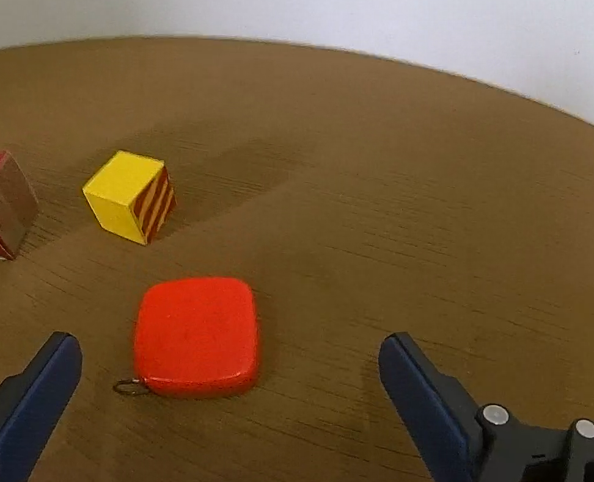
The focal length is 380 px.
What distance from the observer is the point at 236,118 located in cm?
23.3

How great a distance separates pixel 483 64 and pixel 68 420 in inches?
14.60

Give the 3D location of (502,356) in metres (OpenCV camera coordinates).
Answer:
(0.091, 0.050, 0.141)

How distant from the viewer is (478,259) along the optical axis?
0.170 metres

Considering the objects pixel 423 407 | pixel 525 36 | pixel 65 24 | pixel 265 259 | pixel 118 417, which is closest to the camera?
pixel 423 407

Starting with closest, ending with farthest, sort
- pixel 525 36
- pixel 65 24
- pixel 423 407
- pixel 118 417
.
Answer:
pixel 423 407
pixel 118 417
pixel 525 36
pixel 65 24

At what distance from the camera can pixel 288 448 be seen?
11.8 centimetres

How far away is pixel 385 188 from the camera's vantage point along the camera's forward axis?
19.5 cm

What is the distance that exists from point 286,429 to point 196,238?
97 millimetres

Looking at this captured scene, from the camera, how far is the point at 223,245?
173 mm

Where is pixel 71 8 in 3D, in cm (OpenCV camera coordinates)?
(-28.2, -31.0, 35.7)

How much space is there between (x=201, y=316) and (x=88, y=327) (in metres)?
0.058

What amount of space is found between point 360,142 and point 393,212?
0.055m

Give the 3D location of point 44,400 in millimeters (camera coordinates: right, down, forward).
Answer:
(-62, 42, 73)

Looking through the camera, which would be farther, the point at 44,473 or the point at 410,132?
the point at 410,132

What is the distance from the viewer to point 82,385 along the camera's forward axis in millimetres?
124

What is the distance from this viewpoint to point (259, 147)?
21.4 cm

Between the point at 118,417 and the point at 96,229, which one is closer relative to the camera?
the point at 118,417

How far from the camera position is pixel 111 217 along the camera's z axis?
16.2cm

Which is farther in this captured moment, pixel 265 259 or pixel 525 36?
pixel 525 36

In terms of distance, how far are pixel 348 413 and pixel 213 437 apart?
0.049m

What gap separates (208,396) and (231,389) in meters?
0.010

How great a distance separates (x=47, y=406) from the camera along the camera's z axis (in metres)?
0.074
